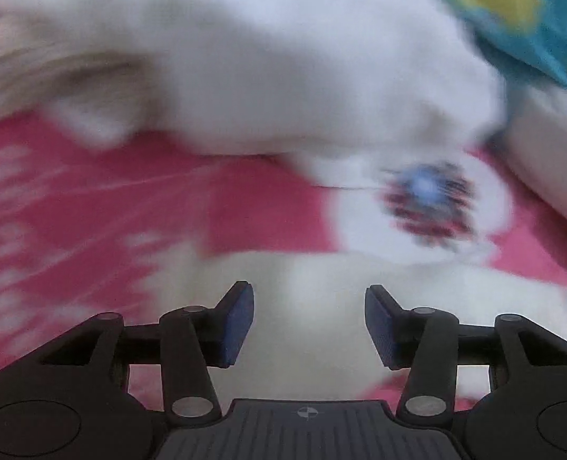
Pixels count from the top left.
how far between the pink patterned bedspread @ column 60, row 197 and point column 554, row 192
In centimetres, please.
My estimate is 48.6 centimetres.
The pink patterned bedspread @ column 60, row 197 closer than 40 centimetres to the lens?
yes
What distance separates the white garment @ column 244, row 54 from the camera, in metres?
0.227 metres or so.
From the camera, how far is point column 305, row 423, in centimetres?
The depth is 6.3 centimetres.
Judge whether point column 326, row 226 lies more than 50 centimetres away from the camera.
no
